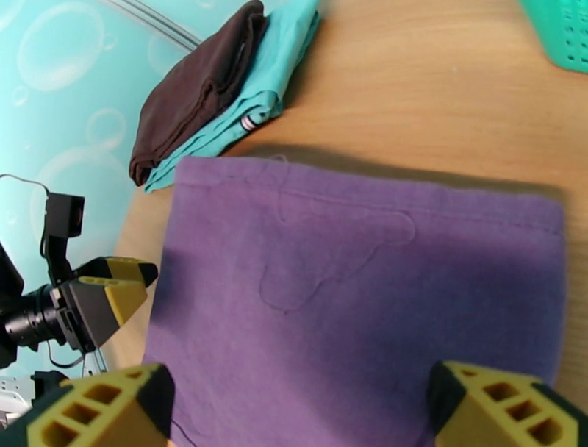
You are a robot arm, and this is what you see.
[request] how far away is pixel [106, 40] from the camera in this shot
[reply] About 50.4 centimeters.
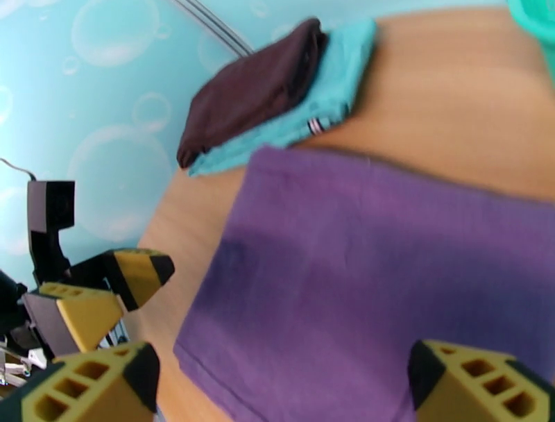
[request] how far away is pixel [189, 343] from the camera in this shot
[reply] About 30.5 centimeters.
